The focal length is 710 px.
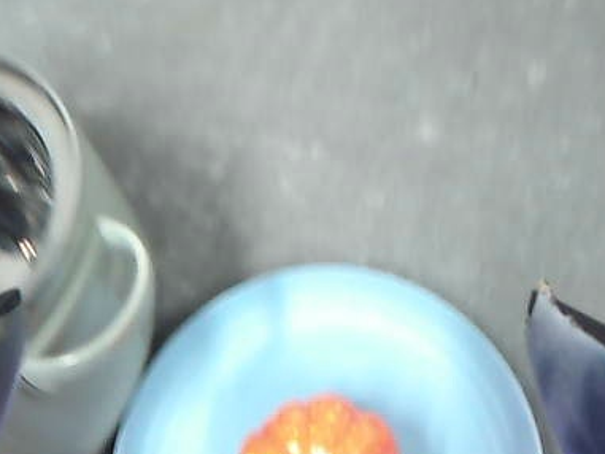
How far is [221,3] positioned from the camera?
0.59 m

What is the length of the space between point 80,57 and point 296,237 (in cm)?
26.1

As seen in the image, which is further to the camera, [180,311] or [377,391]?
[180,311]

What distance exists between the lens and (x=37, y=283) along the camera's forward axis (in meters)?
0.28

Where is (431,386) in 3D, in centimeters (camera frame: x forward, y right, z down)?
(37.5, 6.5, 8.1)

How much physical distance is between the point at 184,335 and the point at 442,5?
32.9cm

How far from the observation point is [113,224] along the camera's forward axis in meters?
0.31

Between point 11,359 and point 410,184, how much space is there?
1.172ft

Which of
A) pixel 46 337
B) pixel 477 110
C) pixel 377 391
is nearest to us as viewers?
pixel 46 337

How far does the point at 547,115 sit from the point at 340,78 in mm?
144

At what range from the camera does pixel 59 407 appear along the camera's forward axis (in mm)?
312

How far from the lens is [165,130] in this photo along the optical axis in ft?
1.67

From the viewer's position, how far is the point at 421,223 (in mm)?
436

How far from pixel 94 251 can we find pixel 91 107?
10.06 inches

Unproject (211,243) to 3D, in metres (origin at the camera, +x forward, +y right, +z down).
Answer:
(0.448, -0.057, 0.010)

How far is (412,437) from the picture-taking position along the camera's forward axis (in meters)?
0.36

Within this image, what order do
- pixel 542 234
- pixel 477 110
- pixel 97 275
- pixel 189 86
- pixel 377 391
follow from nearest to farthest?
pixel 97 275
pixel 377 391
pixel 542 234
pixel 477 110
pixel 189 86

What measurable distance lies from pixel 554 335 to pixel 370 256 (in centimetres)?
30.6

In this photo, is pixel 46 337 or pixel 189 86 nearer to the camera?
pixel 46 337

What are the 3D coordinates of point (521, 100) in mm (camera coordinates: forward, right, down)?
(481, 147, -85)

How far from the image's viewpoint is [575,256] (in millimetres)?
411

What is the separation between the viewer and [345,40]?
1.770 ft

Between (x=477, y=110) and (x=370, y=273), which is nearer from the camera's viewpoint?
(x=370, y=273)
